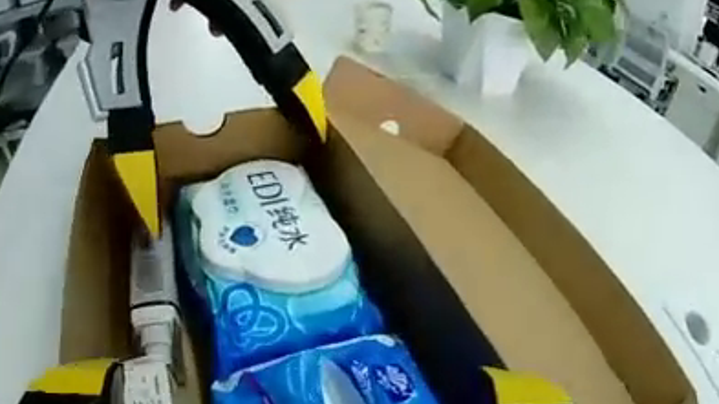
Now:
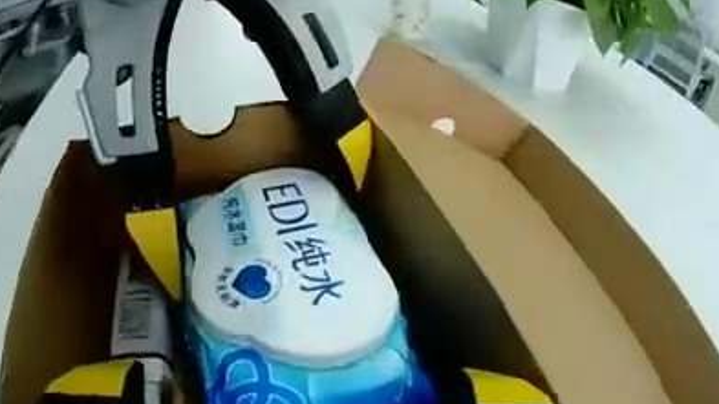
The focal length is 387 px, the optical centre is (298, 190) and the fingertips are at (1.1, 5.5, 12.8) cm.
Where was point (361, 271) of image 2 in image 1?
[322, 228]
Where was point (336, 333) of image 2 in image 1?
[306, 268]
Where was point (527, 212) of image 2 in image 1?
[461, 195]
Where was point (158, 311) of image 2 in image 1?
[168, 270]
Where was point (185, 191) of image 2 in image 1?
[188, 177]
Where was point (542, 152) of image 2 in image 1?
[477, 148]
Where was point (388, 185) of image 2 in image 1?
[342, 170]
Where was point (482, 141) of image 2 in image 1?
[425, 140]
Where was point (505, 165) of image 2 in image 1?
[447, 160]
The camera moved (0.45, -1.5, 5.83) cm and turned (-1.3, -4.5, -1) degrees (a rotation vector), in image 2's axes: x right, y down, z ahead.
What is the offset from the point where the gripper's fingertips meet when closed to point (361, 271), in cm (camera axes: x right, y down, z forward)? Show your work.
In image 1: (322, 228)
Lens distortion: small
With the camera's turn undone = (322, 228) rotated by (1.3, 4.5, 1) degrees = (352, 220)
Disparity in y = 220 - 271 = -51 px
Pixels from centre = 220 - 190 = 30 px
Depth = (focal length · move down - pixels from centre · move ahead) / disparity = (387 · (-1.5) - 30 · 5.83) / (-51) = (-580.5 - 174.9) / (-51) = -755.4 / (-51) = 14.8 cm
Right of the camera = (x - centre x) · depth / focal length = (361 - 298) · 14.8 / 387 = 2.4 cm
Down from the camera = (y - centre y) · depth / focal length = (271 - 190) · 14.8 / 387 = 3.1 cm
From the fingertips = (right, down, depth) - fingertips = (2.4, 3.1, 14.8) - (1.1, 5.5, 12.8) = (1.3, -2.4, 2.0) cm
Would the fingertips close on that exact spot? no
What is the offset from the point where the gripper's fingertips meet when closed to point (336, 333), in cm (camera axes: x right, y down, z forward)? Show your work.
In image 1: (306, 268)
Lens distortion: too large to triangulate
Depth ≈ 12.2 cm
Right of the camera ≈ 1.3 cm
Down from the camera ≈ 4.8 cm
From the fingertips = (right, down, depth) - fingertips = (1.3, 4.8, 12.2) - (1.1, 5.5, 12.8) = (0.2, -0.7, -0.6) cm
Would the fingertips close on that exact spot? yes
